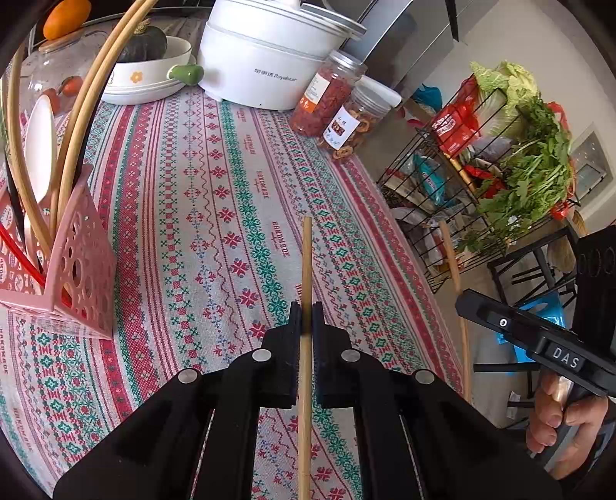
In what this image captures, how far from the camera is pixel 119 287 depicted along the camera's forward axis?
142 millimetres

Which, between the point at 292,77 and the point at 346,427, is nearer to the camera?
the point at 346,427

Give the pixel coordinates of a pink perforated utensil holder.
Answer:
(79, 265)

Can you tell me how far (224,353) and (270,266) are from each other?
0.291 feet

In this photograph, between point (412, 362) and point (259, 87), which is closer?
point (412, 362)

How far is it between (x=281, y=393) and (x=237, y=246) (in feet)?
0.533

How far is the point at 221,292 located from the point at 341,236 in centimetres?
15.1

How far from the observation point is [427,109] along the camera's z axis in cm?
188.8

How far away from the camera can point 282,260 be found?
22.4 cm

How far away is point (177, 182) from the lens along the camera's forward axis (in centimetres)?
20.8

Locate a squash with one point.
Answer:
(145, 46)

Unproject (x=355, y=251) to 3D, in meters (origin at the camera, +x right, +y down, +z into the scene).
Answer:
(0.056, 0.000, 0.273)

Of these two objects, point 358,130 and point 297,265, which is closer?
point 297,265

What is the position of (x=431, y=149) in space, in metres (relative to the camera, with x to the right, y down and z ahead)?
(0.240, -0.197, 0.385)

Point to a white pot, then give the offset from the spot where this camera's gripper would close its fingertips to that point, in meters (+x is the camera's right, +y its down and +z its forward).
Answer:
(270, 65), offset (-0.050, -0.284, 0.114)

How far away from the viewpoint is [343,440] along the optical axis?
0.157 meters

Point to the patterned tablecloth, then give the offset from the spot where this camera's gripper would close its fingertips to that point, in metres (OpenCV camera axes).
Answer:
(216, 185), offset (-0.096, -0.104, 0.099)

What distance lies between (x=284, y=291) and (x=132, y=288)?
132mm

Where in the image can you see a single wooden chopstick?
[307,262]

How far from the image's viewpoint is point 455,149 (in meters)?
0.347

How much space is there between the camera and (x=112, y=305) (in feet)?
0.433

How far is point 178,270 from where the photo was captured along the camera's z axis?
0.569 ft
